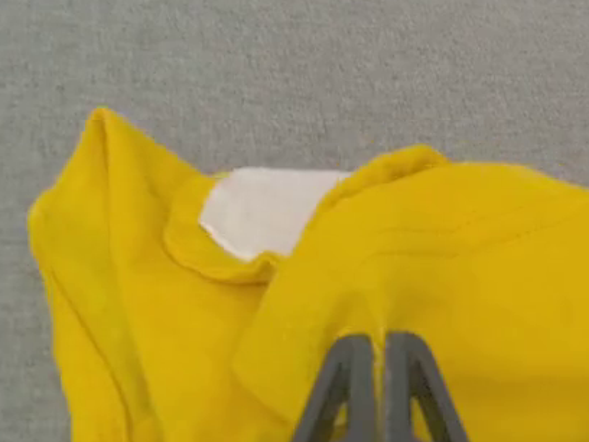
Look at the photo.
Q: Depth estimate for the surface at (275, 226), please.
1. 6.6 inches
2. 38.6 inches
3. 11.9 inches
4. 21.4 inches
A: 1
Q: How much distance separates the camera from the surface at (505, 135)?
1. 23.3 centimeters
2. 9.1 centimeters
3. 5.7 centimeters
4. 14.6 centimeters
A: 1
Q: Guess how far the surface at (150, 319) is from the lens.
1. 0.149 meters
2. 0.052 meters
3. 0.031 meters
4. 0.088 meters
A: 1
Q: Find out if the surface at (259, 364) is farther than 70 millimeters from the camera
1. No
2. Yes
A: 2
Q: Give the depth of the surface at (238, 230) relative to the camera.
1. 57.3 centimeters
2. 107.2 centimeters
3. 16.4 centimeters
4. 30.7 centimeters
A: 3
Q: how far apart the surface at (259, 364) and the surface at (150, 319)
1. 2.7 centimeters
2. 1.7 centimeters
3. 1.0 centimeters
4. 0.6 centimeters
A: 1
